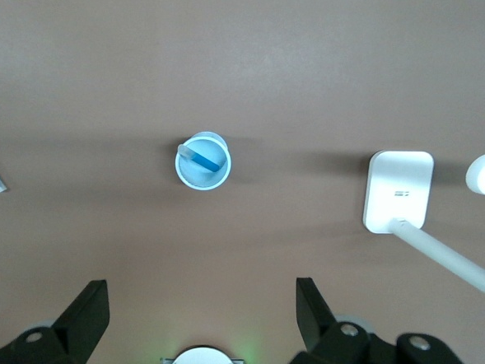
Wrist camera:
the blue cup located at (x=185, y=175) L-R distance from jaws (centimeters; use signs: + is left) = +5.0
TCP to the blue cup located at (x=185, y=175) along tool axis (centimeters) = 38.2
